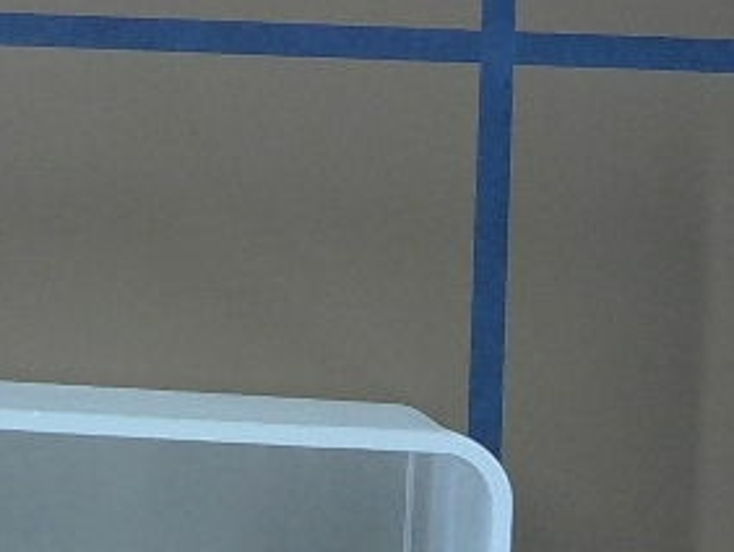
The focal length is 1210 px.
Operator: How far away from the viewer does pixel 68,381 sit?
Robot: Around 14.1 in.
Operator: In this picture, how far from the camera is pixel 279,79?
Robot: Around 14.0 in.
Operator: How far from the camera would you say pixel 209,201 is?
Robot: Around 14.1 in.
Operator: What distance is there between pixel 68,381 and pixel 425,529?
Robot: Around 4.4 in.
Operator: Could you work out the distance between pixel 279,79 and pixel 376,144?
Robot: Around 1.4 in.
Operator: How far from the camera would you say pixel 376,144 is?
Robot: Around 14.0 in.
